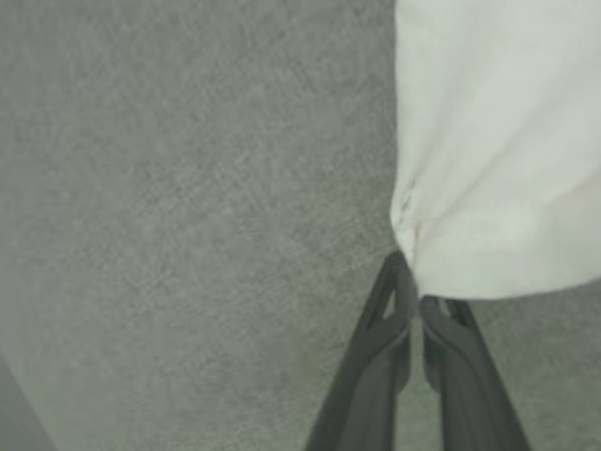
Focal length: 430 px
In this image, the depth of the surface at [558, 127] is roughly 0.084 meters.
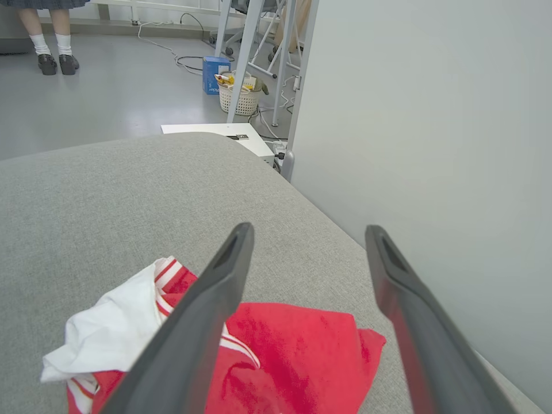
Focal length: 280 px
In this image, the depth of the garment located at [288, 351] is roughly 0.216 meters.
